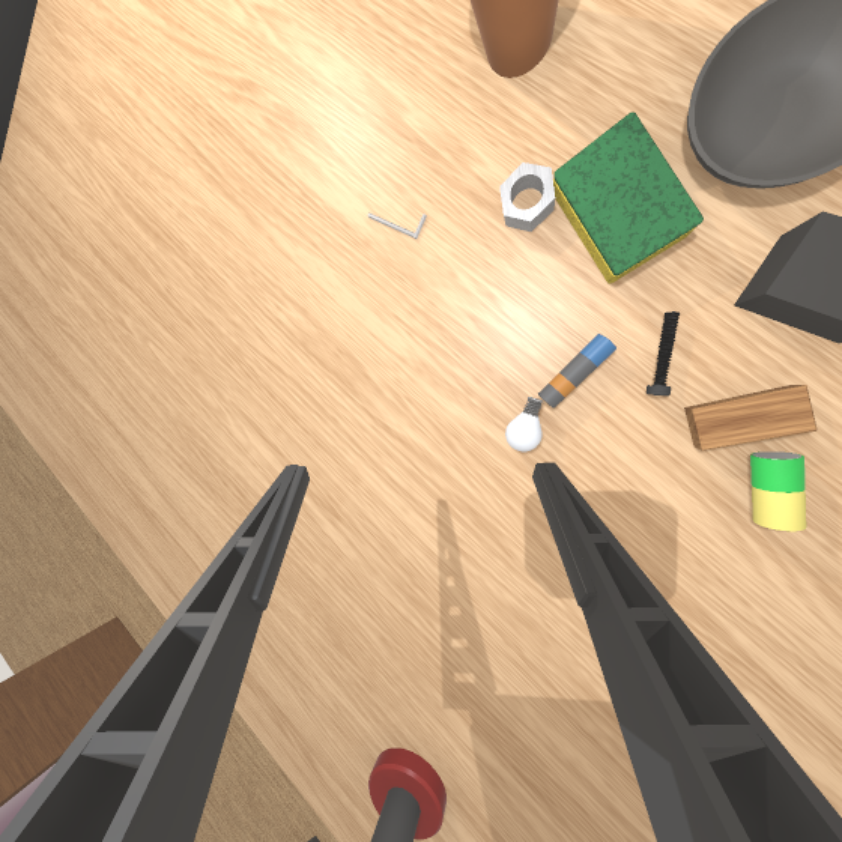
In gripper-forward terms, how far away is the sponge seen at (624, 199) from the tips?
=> 206 millimetres
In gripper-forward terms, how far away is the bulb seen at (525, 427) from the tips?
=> 140 millimetres
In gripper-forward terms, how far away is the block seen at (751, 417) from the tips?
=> 113 millimetres
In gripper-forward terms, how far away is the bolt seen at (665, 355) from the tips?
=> 154 millimetres
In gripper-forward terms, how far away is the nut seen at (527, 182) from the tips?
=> 257 millimetres
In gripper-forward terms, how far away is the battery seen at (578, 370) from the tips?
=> 160 millimetres
